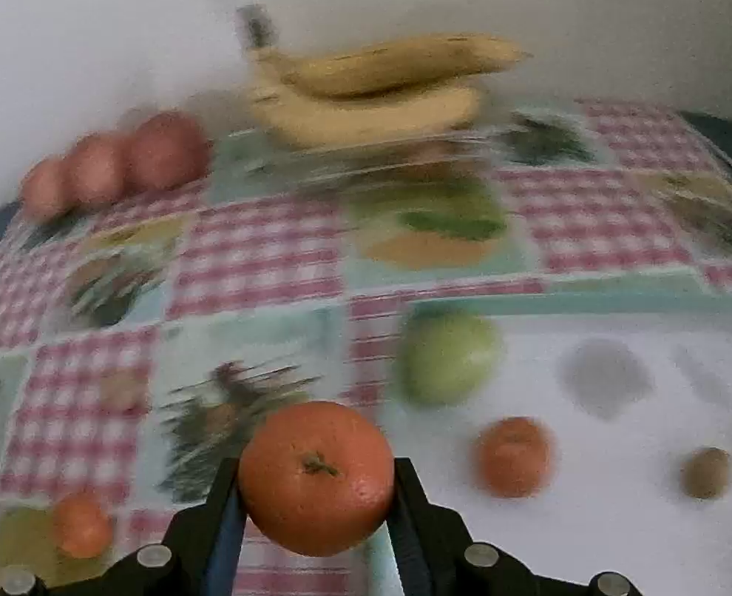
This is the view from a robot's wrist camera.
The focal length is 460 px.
Which is at a greater distance from the camera, pixel (205, 558) or pixel (441, 327)? -> Pixel (441, 327).
What is the distance between the camera and pixel (87, 146)? (Unit: centimeters) -> 36.7 centimeters.
depth check: pixel (102, 289) beyond pixel (227, 583)? (yes/no) -> Yes.
Answer this for the image: pixel (466, 537) closer to the camera than pixel (370, 102)? (yes/no) -> Yes.
